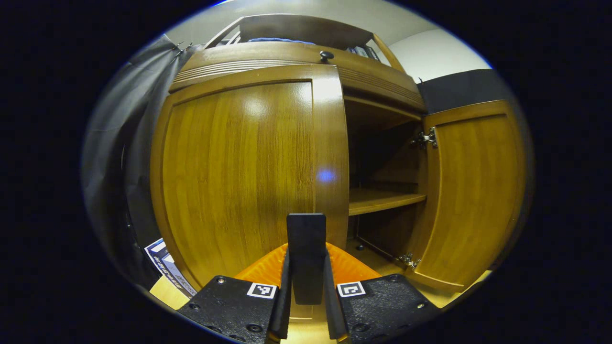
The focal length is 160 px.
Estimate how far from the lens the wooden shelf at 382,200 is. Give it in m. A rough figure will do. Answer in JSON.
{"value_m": 0.28}
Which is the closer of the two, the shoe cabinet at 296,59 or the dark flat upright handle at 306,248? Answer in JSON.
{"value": "dark flat upright handle"}
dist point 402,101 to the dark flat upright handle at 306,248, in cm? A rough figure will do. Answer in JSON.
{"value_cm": 33}
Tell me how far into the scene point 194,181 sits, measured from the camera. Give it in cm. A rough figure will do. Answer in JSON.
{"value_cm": 15}
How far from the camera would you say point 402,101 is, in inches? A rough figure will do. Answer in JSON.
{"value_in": 9}
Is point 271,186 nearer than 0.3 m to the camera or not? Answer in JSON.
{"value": true}
